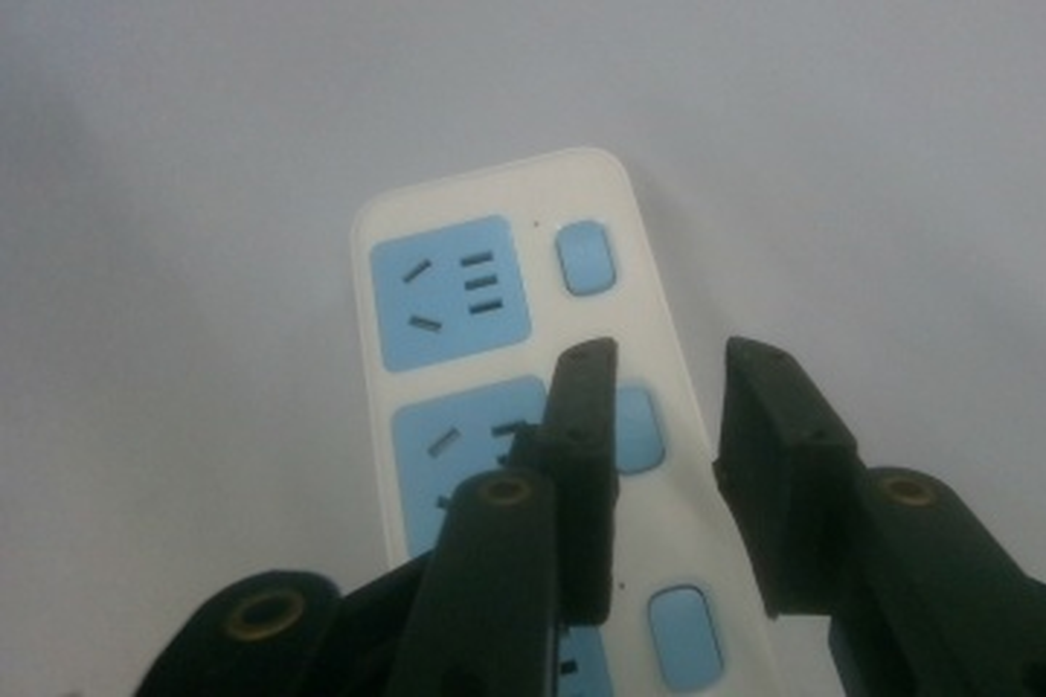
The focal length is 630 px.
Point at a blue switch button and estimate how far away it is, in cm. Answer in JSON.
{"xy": [634, 428], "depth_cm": 13.4}
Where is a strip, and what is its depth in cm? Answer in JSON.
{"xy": [451, 312], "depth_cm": 14.5}
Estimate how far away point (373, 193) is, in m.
0.190
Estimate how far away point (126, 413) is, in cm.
16.8
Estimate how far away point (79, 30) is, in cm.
21.0
